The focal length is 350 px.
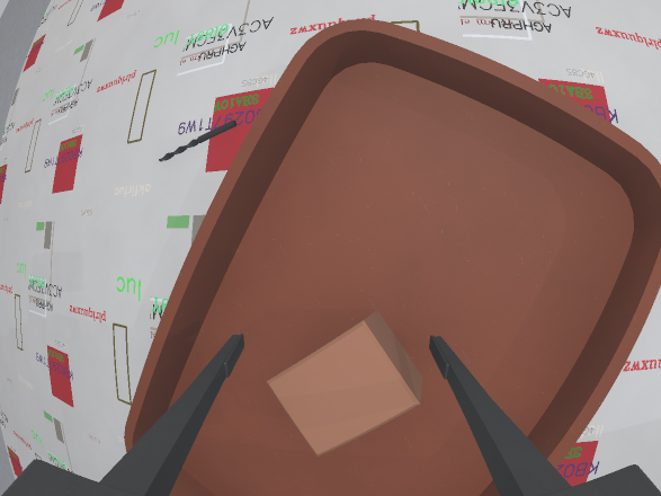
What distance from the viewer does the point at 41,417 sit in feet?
0.806

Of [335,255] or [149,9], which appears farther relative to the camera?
[149,9]

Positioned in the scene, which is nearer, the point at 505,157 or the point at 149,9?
the point at 505,157

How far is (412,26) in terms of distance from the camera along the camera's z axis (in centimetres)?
16.7

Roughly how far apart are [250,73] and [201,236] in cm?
10.7

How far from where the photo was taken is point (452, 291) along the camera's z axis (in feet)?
0.496

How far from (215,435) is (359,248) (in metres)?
0.138

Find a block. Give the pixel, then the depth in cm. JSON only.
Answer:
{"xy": [349, 386], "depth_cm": 12.4}

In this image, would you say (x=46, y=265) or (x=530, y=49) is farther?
(x=46, y=265)

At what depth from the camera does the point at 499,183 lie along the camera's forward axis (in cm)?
14.8

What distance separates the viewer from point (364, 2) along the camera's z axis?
6.91 inches

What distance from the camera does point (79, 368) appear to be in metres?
0.224

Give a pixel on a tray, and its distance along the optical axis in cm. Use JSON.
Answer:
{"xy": [421, 240], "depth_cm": 15.6}

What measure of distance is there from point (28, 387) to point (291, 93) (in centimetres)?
38.2

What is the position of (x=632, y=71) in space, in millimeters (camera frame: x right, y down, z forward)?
(170, -100, 129)

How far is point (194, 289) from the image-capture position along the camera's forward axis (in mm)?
163

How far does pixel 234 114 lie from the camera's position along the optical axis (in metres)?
0.193

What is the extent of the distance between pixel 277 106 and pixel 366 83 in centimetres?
5.1

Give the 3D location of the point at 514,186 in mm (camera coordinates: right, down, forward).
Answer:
(84, -28, 146)
